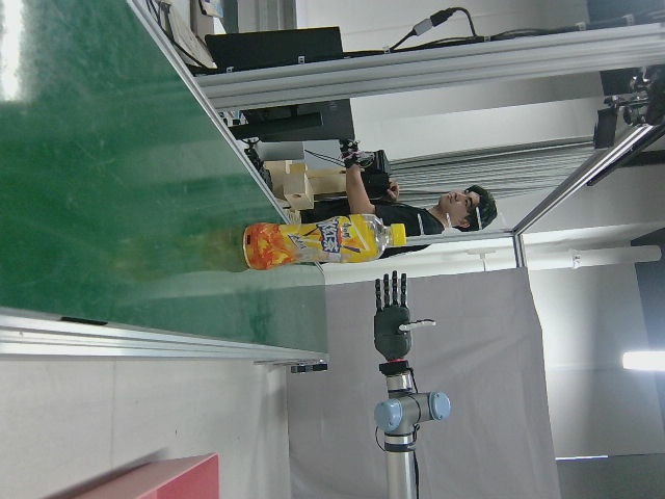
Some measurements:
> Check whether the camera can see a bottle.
Yep
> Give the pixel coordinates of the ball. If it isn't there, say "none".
none
